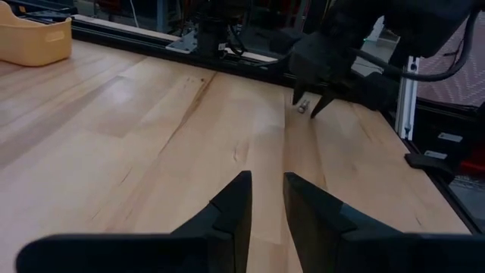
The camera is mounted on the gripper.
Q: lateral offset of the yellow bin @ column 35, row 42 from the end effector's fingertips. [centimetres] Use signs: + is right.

-31.2

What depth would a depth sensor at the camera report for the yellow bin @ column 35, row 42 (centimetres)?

35.1

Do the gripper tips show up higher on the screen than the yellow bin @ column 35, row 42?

no

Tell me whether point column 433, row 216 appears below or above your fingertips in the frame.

below

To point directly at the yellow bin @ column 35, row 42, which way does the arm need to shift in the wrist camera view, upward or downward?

up

